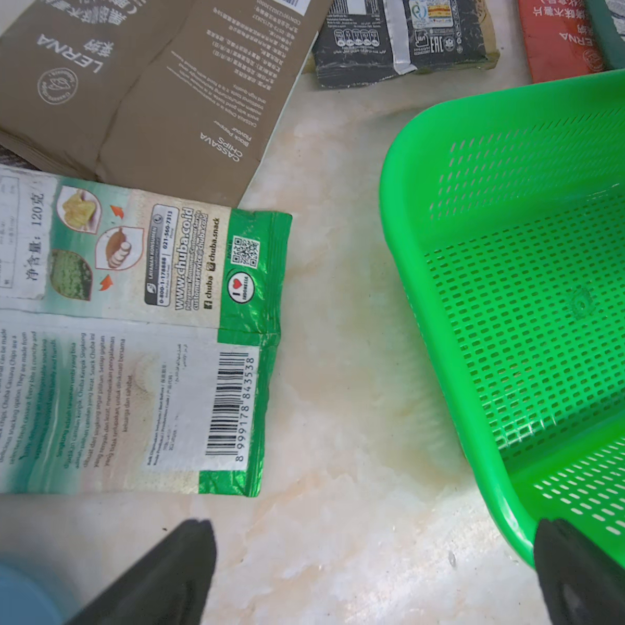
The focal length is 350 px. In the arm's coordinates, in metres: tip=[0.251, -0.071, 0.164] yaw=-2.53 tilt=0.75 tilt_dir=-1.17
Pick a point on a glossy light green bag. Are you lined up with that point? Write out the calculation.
Glossy light green bag: at (69, 334)
Spot straight below the gripper: (318, 467)
Offset right in the image: about -0.152 m
Offset up in the image: about 0.075 m
Image right, in the arm's axes = (cos(yaw), sin(yaw)) = (cos(-2.53), sin(-2.53)) = (-0.819, -0.574)
Image up, in the arm's axes = (-sin(yaw), cos(yaw)) = (0.574, -0.819)
Move = offset right * image right + offset up * image up = -0.152 * (-0.819, -0.574) + 0.075 * (0.574, -0.819) = (0.168, 0.026) m
Target = tip + move = (0.251, -0.071) + (0.168, 0.026) = (0.419, -0.045) m
Length of the move = sqrt(0.168^2 + 0.026^2) = 0.170 m
Lined up (within 0.02 m)? 0.170 >= 0.02, so no
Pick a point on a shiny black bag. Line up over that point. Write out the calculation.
Shiny black bag: at (397, 37)
Spot straight below the gripper: (318, 467)
Offset right in the image: about 0.051 m
Offset up in the image: about 0.315 m
Image right, in the arm's axes = (cos(yaw), sin(yaw)) = (cos(-2.53), sin(-2.53)) = (-0.819, -0.574)
Image up, in the arm's axes = (-sin(yaw), cos(yaw)) = (0.574, -0.819)
Move = offset right * image right + offset up * image up = 0.051 * (-0.819, -0.574) + 0.315 * (0.574, -0.819) = (0.139, -0.287) m
Target = tip + move = (0.251, -0.071) + (0.139, -0.287) = (0.390, -0.358) m
Length of the move = sqrt(0.139^2 + (-0.287)^2) = 0.319 m
Already lined up (within 0.02 m)? 0.319 >= 0.02, so no
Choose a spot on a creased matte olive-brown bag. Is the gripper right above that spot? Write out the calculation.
Creased matte olive-brown bag: at (134, 92)
Spot straight below the gripper: (318, 467)
Offset right in the image: about -0.133 m
Offset up in the image: about 0.227 m
Image right, in the arm's axes = (cos(yaw), sin(yaw)) = (cos(-2.53), sin(-2.53)) = (-0.819, -0.574)
Image up, in the arm's axes = (-sin(yaw), cos(yaw)) = (0.574, -0.819)
Move = offset right * image right + offset up * image up = -0.133 * (-0.819, -0.574) + 0.227 * (0.574, -0.819) = (0.239, -0.110) m
Target = tip + move = (0.251, -0.071) + (0.239, -0.110) = (0.490, -0.181) m
Length of the move = sqrt(0.239^2 + (-0.110)^2) = 0.263 m
Lined up (within 0.02 m)? 0.263 >= 0.02, so no
